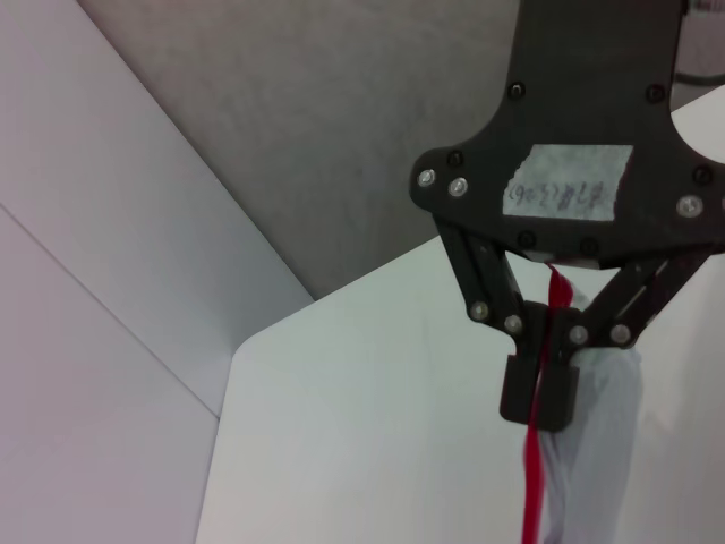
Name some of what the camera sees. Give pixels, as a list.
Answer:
- zipper [534,486]
- bag [591,455]

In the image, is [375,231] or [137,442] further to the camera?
[375,231]

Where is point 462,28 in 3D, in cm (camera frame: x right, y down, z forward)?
(13.7, -31.2, 88.1)

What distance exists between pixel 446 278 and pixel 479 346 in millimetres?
112

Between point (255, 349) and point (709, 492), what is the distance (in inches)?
19.91

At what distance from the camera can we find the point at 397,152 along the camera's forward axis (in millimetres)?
971

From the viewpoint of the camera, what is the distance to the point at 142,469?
58.1cm

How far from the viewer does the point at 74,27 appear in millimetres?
825

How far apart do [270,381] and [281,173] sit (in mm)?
381

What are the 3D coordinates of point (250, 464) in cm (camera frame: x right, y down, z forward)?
(-9.4, 17.2, 62.8)

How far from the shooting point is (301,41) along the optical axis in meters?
0.889

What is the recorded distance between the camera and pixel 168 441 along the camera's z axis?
0.627m

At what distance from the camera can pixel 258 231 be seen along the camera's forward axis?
1.045 meters

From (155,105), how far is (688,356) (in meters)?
0.729

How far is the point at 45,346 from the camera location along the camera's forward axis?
0.546 meters

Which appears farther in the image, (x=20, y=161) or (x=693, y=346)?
(x=20, y=161)

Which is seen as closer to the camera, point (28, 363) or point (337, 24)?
point (28, 363)

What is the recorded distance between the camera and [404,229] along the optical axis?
41.19 inches
